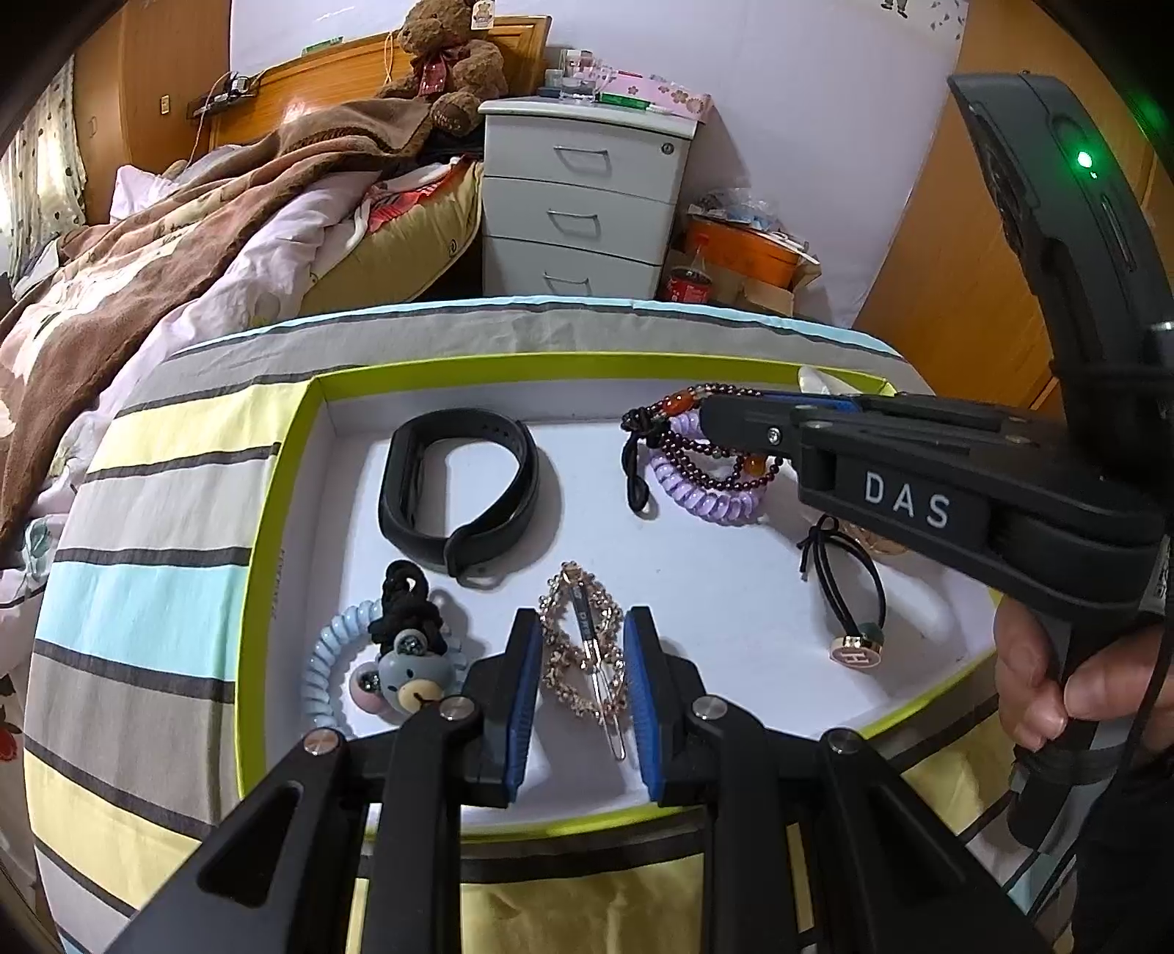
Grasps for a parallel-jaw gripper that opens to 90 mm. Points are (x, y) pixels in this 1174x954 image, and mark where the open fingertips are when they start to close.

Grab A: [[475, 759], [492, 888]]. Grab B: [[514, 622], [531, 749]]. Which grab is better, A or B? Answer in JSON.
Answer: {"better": "A", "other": "misses"}

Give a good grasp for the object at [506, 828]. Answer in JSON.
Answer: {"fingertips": [[551, 771], [566, 863]]}

